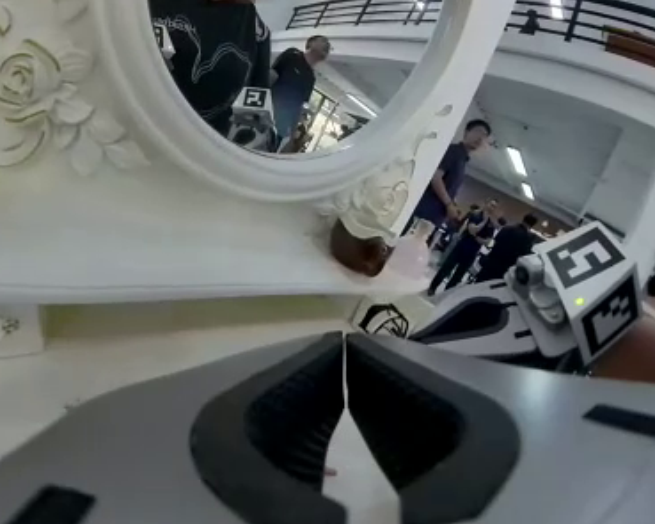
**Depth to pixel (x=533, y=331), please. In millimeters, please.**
183

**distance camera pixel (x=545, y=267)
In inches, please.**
7.4

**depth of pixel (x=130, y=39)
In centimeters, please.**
14.1

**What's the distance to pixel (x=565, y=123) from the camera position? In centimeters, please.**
200.2

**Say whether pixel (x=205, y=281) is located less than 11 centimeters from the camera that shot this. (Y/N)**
N

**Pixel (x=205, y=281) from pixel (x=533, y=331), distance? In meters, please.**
0.274

